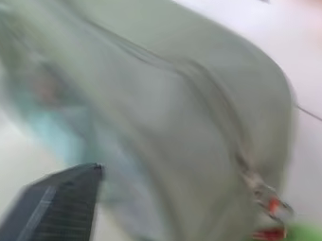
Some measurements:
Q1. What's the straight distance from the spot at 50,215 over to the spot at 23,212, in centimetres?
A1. Approximately 0.5 centimetres

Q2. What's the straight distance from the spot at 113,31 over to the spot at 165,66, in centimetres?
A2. Approximately 4.6 centimetres

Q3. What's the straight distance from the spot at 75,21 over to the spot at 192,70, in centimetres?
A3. Approximately 8.1 centimetres

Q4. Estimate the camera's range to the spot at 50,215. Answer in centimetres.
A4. Approximately 7.1 centimetres

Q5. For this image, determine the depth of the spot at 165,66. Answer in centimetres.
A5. Approximately 18.5 centimetres

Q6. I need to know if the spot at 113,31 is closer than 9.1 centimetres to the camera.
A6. No

